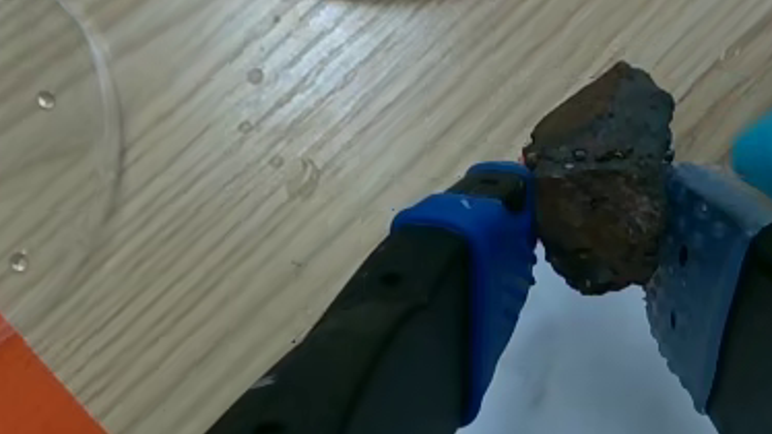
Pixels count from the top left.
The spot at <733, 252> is 62mm above the table.
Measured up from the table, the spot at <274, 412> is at 83mm.
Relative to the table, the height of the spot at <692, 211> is 52mm.
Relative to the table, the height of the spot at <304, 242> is 0mm.
